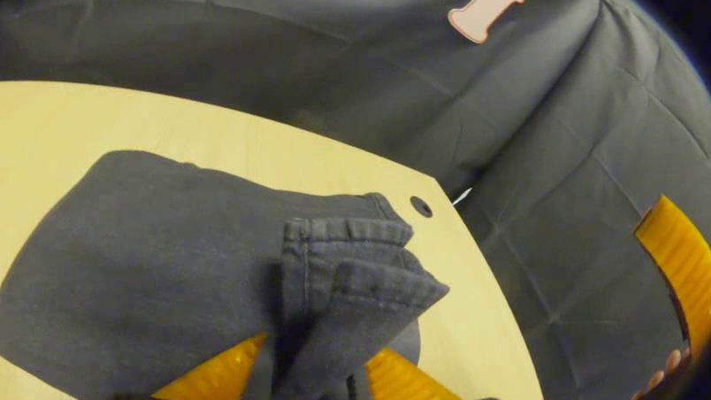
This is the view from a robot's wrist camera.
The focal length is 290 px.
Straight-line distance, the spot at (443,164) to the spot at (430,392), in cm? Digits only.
75.8
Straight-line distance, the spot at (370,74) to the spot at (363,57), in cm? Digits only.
4.4
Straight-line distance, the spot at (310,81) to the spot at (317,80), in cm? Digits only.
1.3
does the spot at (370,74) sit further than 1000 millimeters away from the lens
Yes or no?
no
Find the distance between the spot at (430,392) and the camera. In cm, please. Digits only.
8.6
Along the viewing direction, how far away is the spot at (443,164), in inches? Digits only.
30.7
